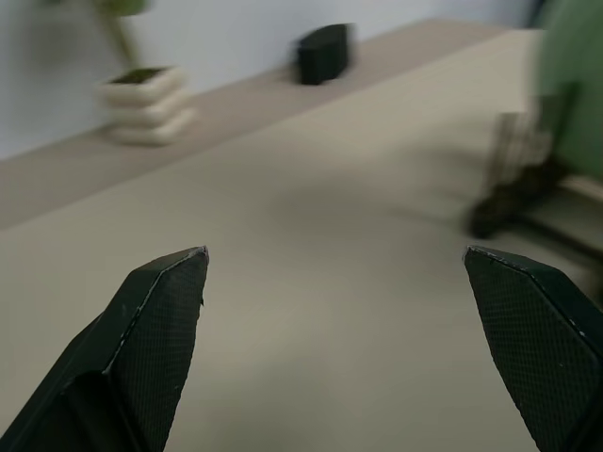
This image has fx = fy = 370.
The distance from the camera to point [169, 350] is 7.5 cm.
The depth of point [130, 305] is 6.6 cm.
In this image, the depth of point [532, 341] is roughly 7.3 cm.
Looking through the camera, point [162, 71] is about 49.4 cm away.
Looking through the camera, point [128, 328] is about 6.2 cm away.
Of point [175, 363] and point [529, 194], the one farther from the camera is point [529, 194].
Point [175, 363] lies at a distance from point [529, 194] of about 31.1 cm.
